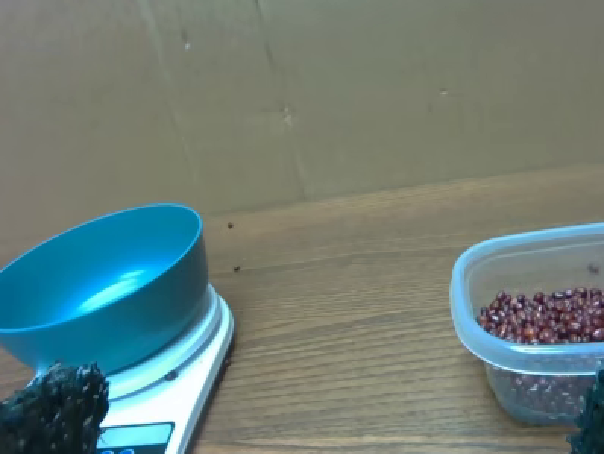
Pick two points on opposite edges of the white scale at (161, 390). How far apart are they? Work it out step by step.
Real span ≈ 6.6 cm
Edge pixels: (117, 374), (204, 409)
Apparent span = sqrt((204 - 117)^2 + (409 - 374)^2) = 94 px
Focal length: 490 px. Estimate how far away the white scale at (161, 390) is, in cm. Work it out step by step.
Depth = focal length * real span / apparent span = 490 * 6.6 / 94 = 34.4 cm
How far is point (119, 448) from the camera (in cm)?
30.8
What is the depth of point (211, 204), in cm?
66.6
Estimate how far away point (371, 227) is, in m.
0.546
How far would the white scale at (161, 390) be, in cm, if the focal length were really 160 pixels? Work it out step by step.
Depth = focal length * real span / apparent span = 160 * 6.6 / 94 = 11.2 cm
